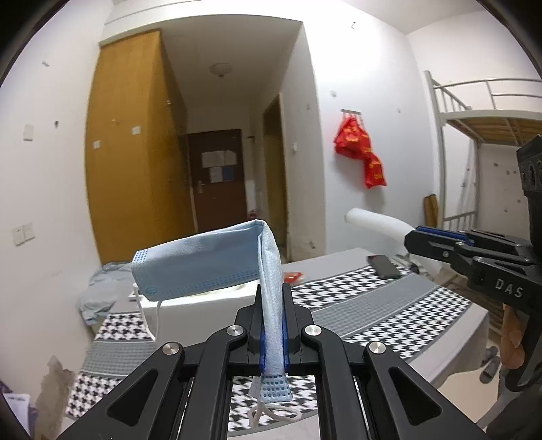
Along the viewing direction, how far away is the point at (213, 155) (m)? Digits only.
3.67

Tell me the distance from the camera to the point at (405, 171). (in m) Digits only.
1.73

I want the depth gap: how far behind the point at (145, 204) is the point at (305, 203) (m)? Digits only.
0.62

